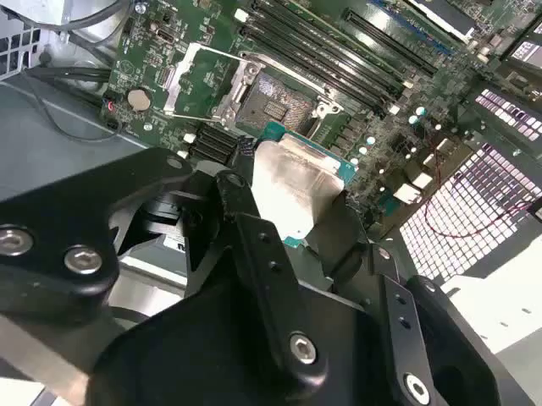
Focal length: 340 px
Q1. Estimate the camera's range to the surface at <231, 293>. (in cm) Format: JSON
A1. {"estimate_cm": 7.5}

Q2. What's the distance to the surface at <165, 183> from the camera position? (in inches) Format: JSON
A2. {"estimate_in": 3.7}

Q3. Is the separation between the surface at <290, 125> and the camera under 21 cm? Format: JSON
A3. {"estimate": false}

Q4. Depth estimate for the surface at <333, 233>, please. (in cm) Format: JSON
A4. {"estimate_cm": 14.1}

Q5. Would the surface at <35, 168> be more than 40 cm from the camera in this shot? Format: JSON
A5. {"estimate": false}

